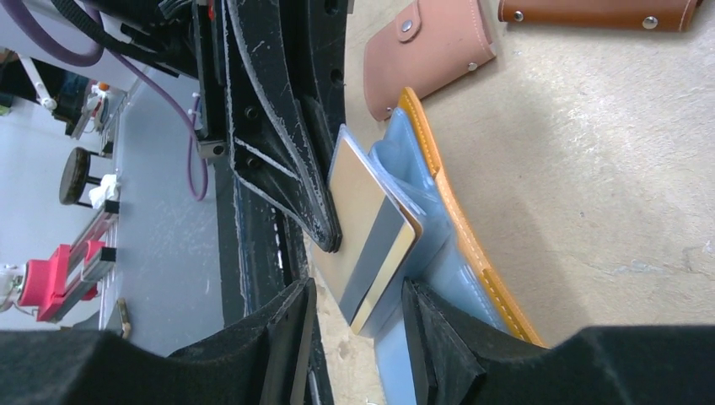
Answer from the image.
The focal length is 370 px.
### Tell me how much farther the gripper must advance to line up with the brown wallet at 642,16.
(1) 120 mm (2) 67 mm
1

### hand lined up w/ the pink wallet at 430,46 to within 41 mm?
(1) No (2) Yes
1

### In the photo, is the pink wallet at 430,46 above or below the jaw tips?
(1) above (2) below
1

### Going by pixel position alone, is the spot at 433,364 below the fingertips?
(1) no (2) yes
2

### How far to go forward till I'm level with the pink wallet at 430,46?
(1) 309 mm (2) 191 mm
2

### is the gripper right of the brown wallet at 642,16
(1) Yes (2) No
2

